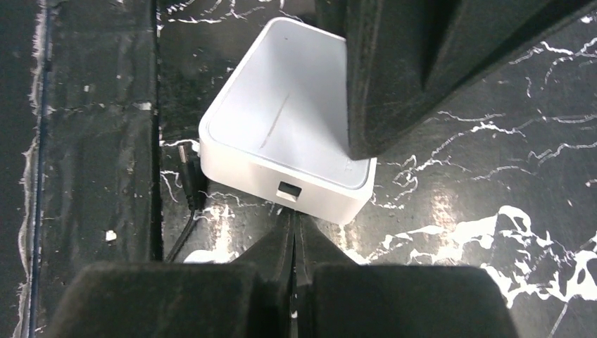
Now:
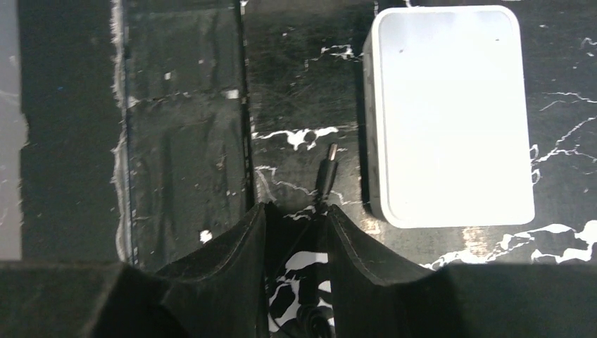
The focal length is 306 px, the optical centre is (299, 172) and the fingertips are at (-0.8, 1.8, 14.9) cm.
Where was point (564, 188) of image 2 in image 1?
[439, 194]
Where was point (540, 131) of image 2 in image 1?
[418, 143]
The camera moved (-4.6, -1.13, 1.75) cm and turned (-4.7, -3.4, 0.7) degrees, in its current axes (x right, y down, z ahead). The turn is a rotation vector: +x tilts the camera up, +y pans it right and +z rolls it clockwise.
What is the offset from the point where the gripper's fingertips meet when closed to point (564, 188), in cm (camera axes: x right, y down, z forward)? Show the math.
Match in image 1: (439, 194)
Lens distortion: small
With the camera's turn undone = (439, 194) rotated by (4.7, 3.4, -0.7) degrees = (461, 167)
Shift in x = 461 - 564 = -103 px
Pixels from centre = 461 - 299 = 162 px
Depth = (focal length · move right - pixels from centre · move ahead) / shift = (306 · (-4.6) - 162 · 1.75) / (-103) = (-1407.6 - 283.5) / (-103) = -1691.1 / (-103) = 16.4 cm
Right of the camera ≈ 14.4 cm
Down from the camera ≈ 0.9 cm
From the fingertips = (right, down, depth) - fingertips = (14.4, 0.9, 16.4) - (-0.8, 1.8, 14.9) = (15.2, -0.9, 1.5) cm
Between the fingers? no
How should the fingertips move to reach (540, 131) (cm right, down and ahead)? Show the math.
Match in image 1: (418, 143)
Lens distortion: small
With the camera's turn undone = (418, 143) rotated by (4.7, 3.4, -0.7) degrees = (440, 115)
Shift in x = 440 - 540 = -100 px
Pixels from centre = 440 - 299 = 141 px
Depth = (focal length · move right - pixels from centre · move ahead) / shift = (306 · (-4.6) - 141 · 1.75) / (-100) = (-1407.6 - 246.75) / (-100) = -1654.35 / (-100) = 16.5 cm
Right of the camera ≈ 13.2 cm
Down from the camera ≈ -2.2 cm
From the fingertips = (right, down, depth) - fingertips = (13.2, -2.2, 16.5) - (-0.8, 1.8, 14.9) = (14.0, -4.0, 1.6) cm
Between the fingers? no
